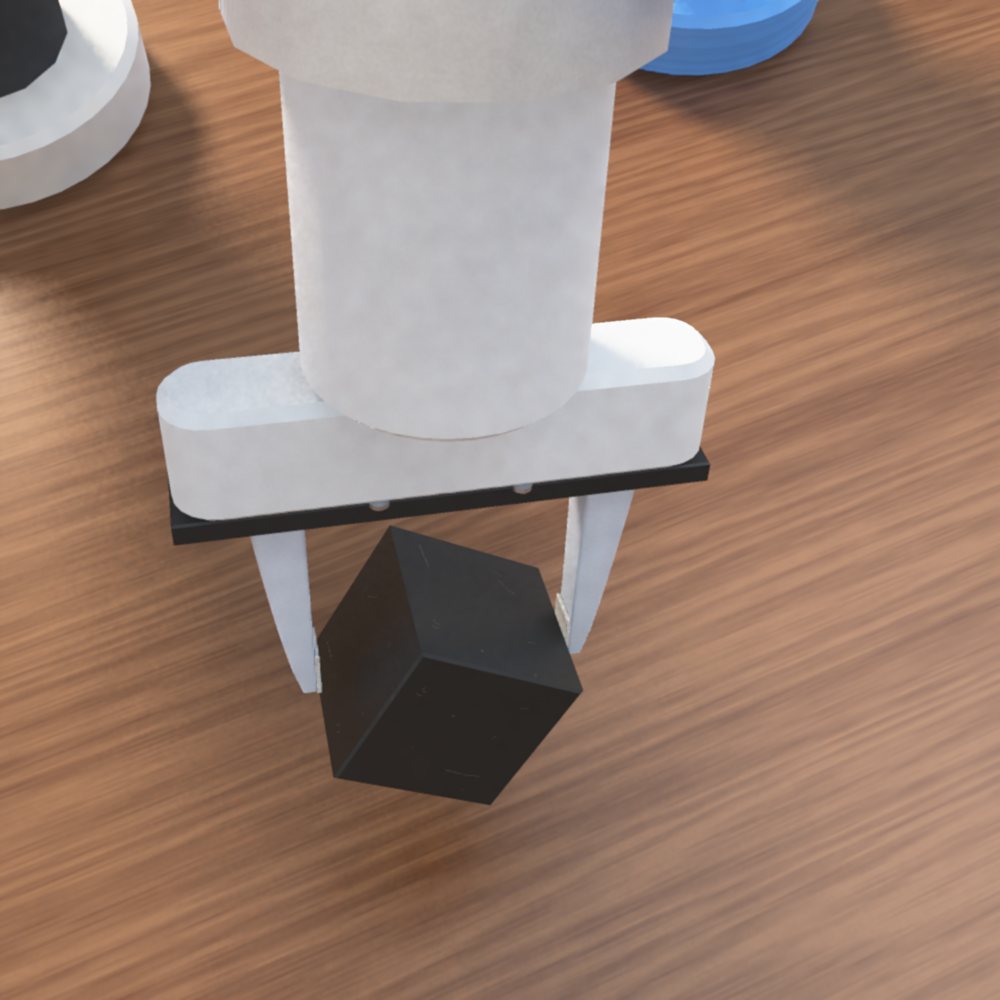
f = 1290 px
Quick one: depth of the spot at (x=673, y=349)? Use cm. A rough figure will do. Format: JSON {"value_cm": 29}
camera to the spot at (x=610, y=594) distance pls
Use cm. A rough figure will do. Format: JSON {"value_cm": 48}
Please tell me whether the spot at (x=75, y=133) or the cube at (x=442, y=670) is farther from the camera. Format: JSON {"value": "spot at (x=75, y=133)"}
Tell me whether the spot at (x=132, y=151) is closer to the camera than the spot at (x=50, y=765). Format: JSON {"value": false}
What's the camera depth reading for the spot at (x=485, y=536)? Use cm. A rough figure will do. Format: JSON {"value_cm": 49}
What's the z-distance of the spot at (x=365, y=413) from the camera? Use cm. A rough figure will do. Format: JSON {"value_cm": 26}
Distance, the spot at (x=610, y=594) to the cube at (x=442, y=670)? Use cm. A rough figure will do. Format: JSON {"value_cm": 17}
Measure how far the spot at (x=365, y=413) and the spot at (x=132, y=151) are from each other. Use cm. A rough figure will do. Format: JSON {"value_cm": 37}
